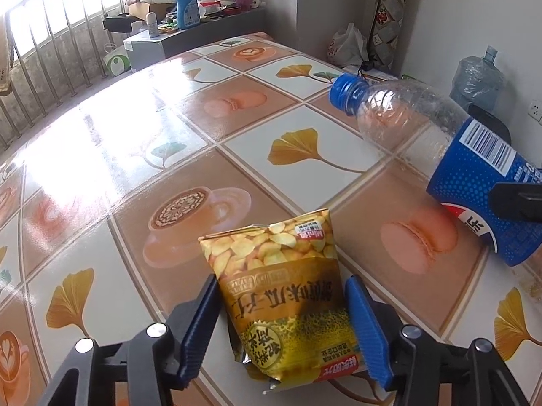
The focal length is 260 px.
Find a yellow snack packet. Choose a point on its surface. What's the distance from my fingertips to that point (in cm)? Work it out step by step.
Where the fingertips would meet: pixel (280, 285), depth ≈ 13.1 cm
Yellow snack packet: pixel (280, 297), depth ≈ 9.9 cm
Ahead = object depth - fingertip depth = 9.9 - 13.1 = -3.2 cm
Right of the fingertips ≈ 0.0 cm
Down from the fingertips ≈ -0.4 cm
Distance = sqrt(ahead^2 + right^2 + down^2) = sqrt((-3.2)^2 + 0.0^2 + (-0.4)^2) = 3.2 cm
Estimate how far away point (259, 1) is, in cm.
89.6
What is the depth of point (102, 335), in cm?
11.1
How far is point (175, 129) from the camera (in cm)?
21.2
